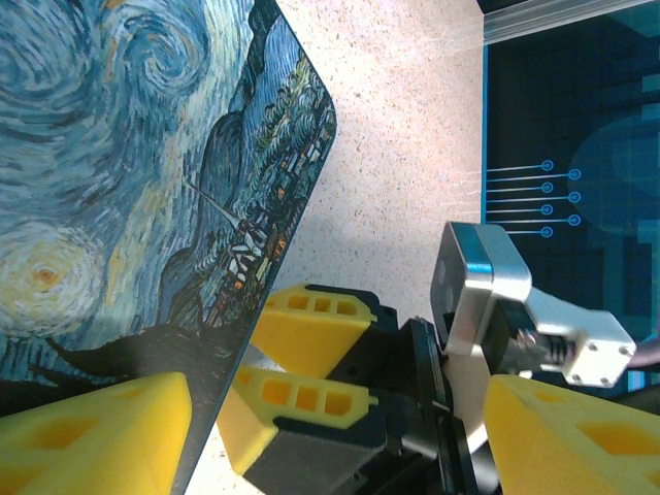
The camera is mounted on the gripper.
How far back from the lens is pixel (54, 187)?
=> 81 mm
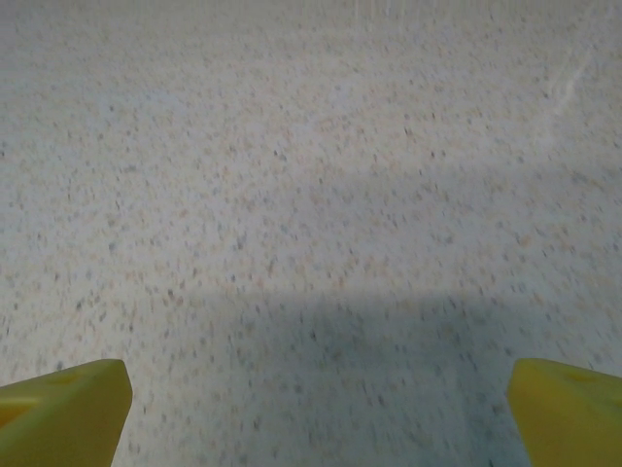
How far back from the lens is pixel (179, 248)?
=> 211 mm
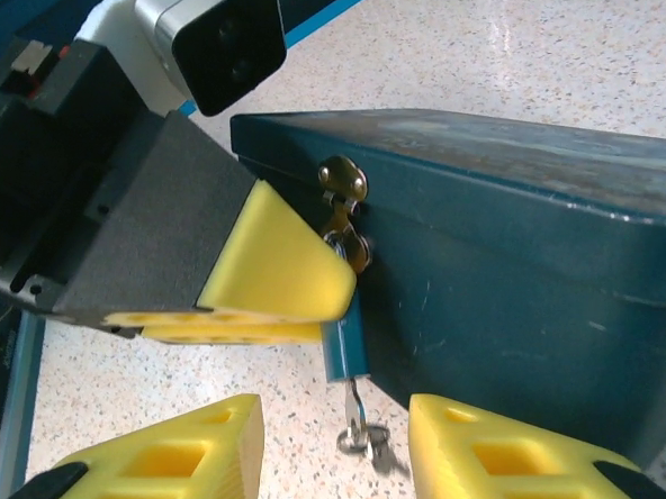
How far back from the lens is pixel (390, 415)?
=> 215 mm
